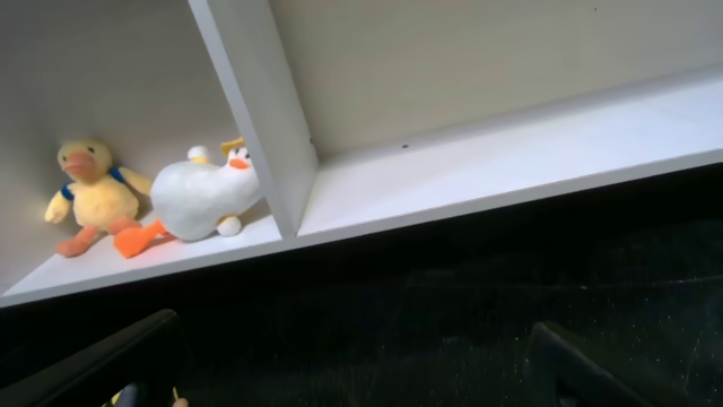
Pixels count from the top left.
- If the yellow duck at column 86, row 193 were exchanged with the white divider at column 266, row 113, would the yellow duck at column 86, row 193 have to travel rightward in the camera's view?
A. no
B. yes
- B.
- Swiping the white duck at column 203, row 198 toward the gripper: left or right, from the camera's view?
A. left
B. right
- B.
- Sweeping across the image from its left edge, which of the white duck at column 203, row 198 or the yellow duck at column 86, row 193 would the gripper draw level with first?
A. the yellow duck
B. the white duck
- A.
